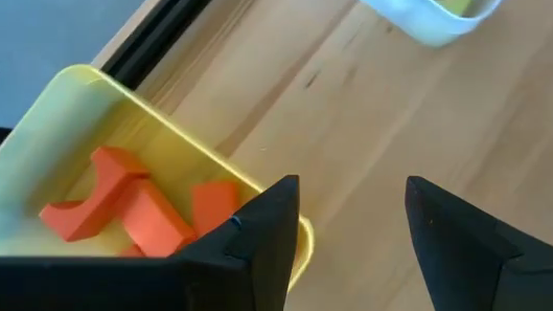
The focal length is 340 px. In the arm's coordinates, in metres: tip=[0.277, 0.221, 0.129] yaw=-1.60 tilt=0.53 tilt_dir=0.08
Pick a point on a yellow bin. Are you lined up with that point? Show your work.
Yellow bin: at (70, 121)
Spot straight below the gripper: (354, 194)
Error right in the image ≈ -0.194 m
Error up in the image ≈ 0.048 m
Image right, in the arm's axes = (cos(yaw), sin(yaw)) = (cos(-1.60), sin(-1.60)) = (-0.029, -1.000)
Image up, in the arm's axes = (-sin(yaw), cos(yaw)) = (1.000, -0.029)
Move = error right * image right + error up * image up = -0.194 * (-0.029, -1.000) + 0.048 * (1.000, -0.029) = (0.054, 0.193) m
New position = tip + move = (0.277, 0.221) + (0.054, 0.193) = (0.331, 0.414) m
Distance to move = sqrt(0.054^2 + 0.193^2) = 0.200 m
Lined up (within 0.02 m)? 0.200 >= 0.02, so no
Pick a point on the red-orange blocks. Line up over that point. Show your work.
Red-orange blocks: at (127, 208)
Spot straight below the gripper: (354, 194)
Error right in the image ≈ -0.159 m
Error up in the image ≈ -0.011 m
Image right, in the arm's axes = (cos(yaw), sin(yaw)) = (cos(-1.60), sin(-1.60)) = (-0.029, -1.000)
Image up, in the arm's axes = (-sin(yaw), cos(yaw)) = (1.000, -0.029)
Move = error right * image right + error up * image up = -0.159 * (-0.029, -1.000) + (-0.011) * (1.000, -0.029) = (-0.006, 0.159) m
New position = tip + move = (0.277, 0.221) + (-0.006, 0.159) = (0.271, 0.380) m
Distance to move = sqrt((-0.006)^2 + 0.159^2) = 0.159 m
Lined up to begin with (within 0.02 m)? 0.159 >= 0.02, so no
